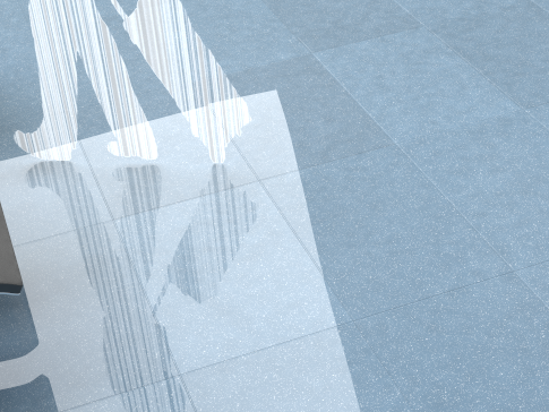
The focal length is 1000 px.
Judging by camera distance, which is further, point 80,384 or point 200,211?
point 200,211

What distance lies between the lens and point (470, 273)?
284cm

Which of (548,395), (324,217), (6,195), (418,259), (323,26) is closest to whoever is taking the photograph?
(548,395)

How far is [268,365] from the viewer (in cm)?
260

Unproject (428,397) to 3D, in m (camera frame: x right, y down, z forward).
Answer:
(0.38, 0.47, 2.47)

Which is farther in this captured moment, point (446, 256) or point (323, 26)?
point (323, 26)

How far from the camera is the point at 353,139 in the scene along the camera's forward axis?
3.44 m

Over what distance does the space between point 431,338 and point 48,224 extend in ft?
4.18

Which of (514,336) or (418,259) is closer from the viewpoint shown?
(514,336)

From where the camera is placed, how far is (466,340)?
8.62 feet

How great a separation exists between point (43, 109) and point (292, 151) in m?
0.85

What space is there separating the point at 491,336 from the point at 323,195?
79 centimetres

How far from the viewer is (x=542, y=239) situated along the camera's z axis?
295cm

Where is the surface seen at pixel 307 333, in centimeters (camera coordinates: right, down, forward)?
(9, 34, 268)

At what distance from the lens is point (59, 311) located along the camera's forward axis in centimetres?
281

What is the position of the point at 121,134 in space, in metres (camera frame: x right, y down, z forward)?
(-0.51, -0.24, 3.35)

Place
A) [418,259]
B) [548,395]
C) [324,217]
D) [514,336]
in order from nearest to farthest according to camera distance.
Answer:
[548,395] → [514,336] → [418,259] → [324,217]

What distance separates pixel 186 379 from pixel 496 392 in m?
0.78

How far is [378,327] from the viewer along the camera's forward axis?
2685 mm

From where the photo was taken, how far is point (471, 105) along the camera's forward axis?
357 centimetres

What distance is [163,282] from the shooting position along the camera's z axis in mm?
2890

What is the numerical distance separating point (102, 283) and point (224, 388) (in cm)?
58

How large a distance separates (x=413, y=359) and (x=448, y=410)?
19 centimetres
